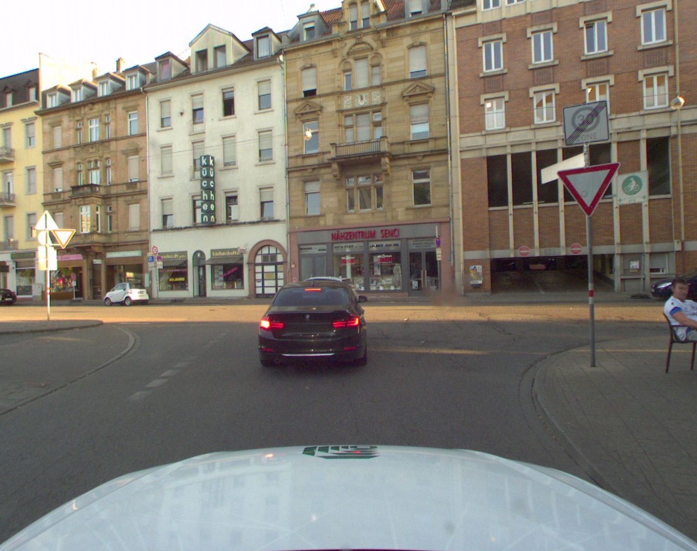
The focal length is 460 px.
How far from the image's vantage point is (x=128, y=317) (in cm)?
1861

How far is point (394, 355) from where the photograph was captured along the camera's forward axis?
332 inches

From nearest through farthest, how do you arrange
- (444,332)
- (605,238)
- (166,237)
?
1. (444,332)
2. (605,238)
3. (166,237)

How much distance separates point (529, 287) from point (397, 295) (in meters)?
7.99

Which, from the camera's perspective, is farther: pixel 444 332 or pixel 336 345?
pixel 444 332

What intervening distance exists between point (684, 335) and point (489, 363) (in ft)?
8.58

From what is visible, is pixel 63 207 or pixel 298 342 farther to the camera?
pixel 63 207

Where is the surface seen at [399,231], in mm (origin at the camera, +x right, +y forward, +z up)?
(3097, 28032, 2666)

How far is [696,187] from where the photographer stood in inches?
918

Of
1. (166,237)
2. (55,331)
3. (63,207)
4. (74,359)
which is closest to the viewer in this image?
(74,359)

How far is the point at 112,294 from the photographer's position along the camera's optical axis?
98.3ft

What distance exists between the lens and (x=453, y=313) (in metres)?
15.0

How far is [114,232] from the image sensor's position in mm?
35007

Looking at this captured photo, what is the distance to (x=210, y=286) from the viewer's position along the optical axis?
32502 millimetres

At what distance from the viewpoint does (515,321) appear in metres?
12.7

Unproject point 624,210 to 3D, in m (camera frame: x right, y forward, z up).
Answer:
(14.50, 24.50, 3.40)

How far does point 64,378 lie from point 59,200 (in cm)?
3618

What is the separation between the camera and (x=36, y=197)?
1503 inches

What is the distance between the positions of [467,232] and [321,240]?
918cm

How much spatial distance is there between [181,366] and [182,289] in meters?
27.0

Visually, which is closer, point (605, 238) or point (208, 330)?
point (208, 330)

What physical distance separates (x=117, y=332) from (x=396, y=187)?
62.3 feet

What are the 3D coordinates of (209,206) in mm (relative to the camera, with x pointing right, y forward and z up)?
(-9685, 31232, 4712)
